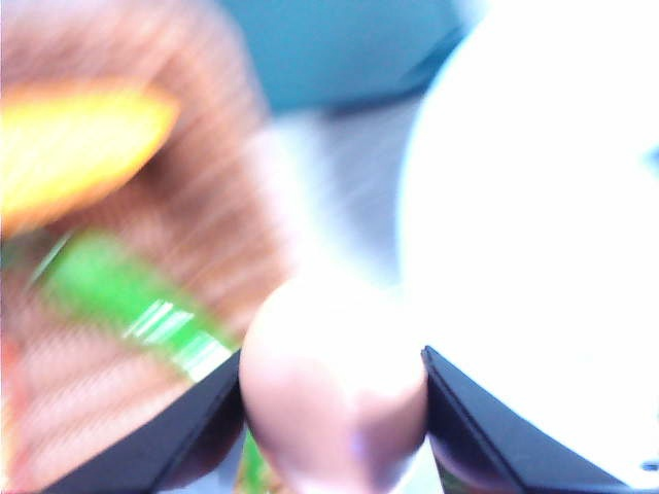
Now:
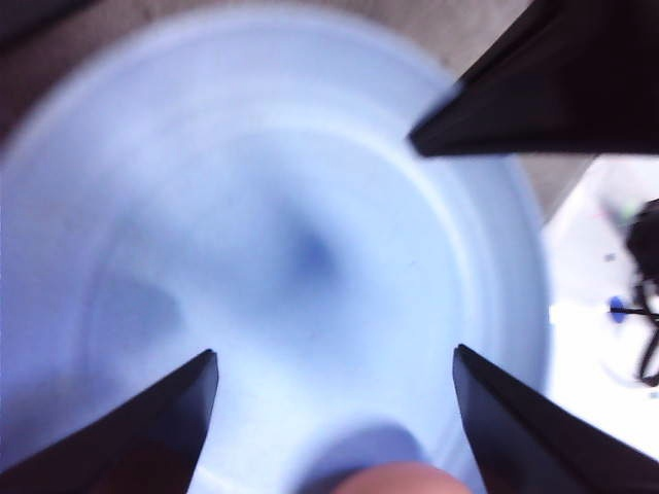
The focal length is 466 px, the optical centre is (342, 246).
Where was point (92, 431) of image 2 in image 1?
on the gripper
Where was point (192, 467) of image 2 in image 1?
on the gripper
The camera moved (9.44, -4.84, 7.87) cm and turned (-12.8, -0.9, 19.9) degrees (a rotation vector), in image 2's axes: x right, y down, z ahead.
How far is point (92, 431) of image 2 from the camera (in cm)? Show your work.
Match in image 1: it moves with the camera, so can't triangulate
Estimated depth ~ 8.2 cm
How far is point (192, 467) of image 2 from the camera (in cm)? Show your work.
Match in image 1: it moves with the camera, so can't triangulate
Estimated depth ~ 10.7 cm
